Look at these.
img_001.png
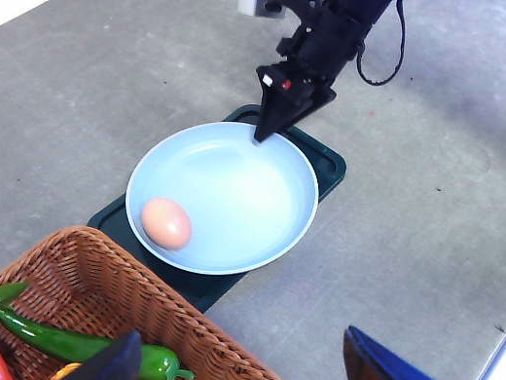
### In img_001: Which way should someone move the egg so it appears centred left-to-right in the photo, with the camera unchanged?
Right

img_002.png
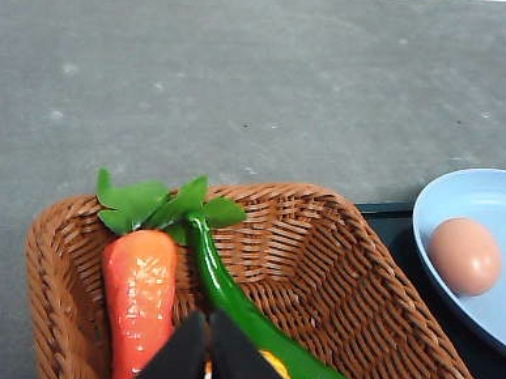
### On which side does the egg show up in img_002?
Right

